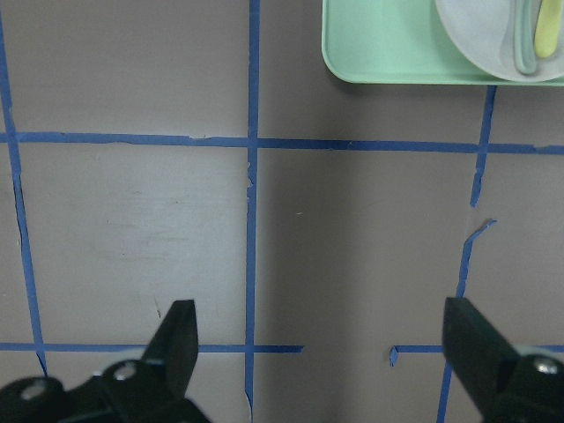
to point at the plate at (x=478, y=25) how must the gripper move in left right and up down
I need it in centimeters. -> right by 16.3 cm, up by 16.2 cm
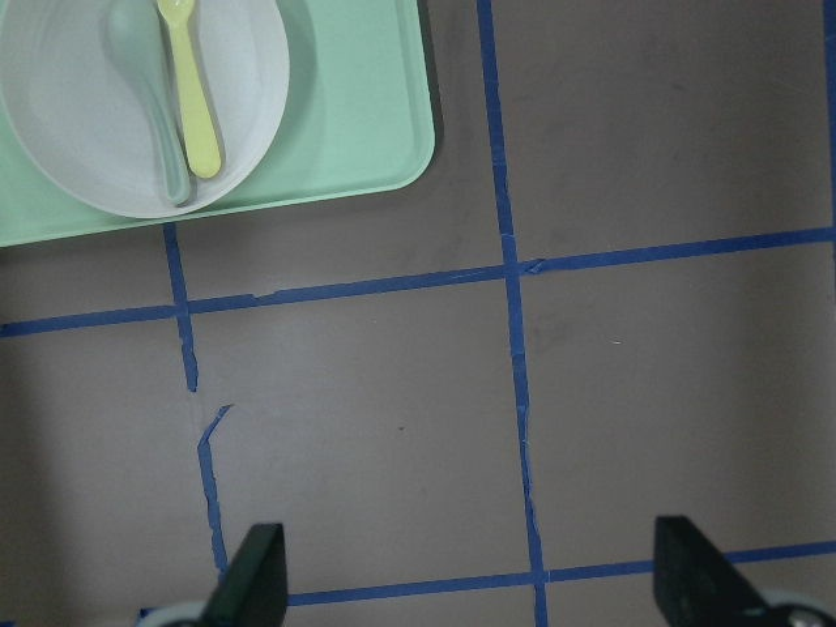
to point at the plate at (x=80, y=123) how must the gripper move in left right and up down
I need it in centimeters. -> left by 25.7 cm, up by 16.6 cm
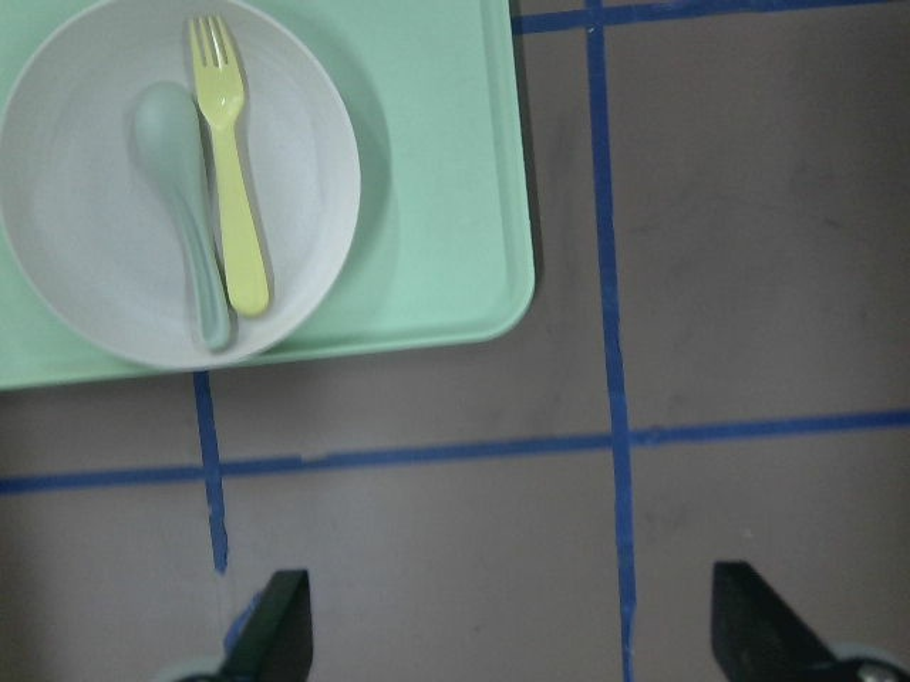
to point at the fork at (x=219, y=88) how must the gripper move in left right and up down
I need it in centimeters. -> left by 14.6 cm, up by 17.7 cm
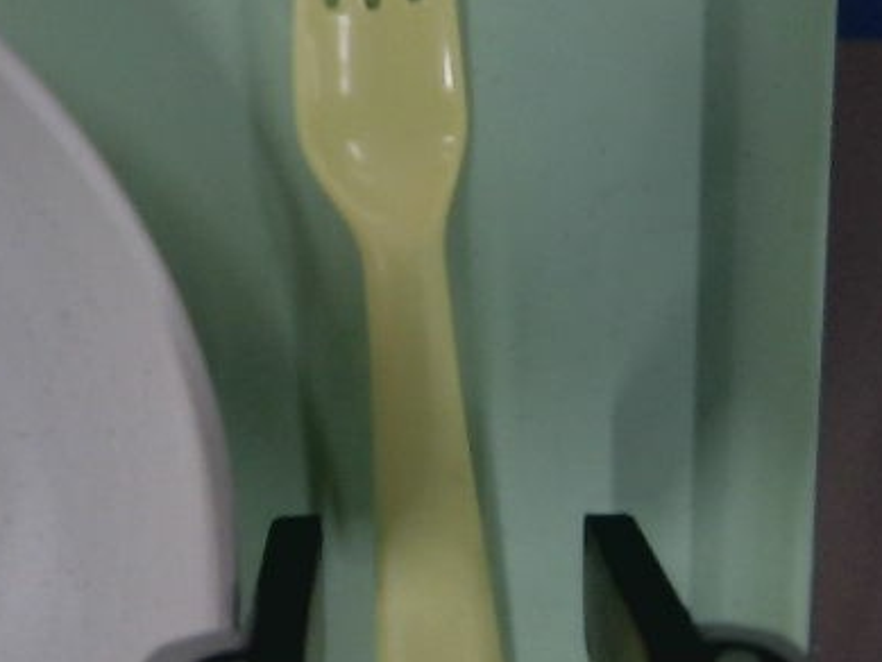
to point at the fork at (x=382, y=112) how must the gripper move in left right and up down
I need it in centimeters. -> left by 1.1 cm, up by 7.1 cm
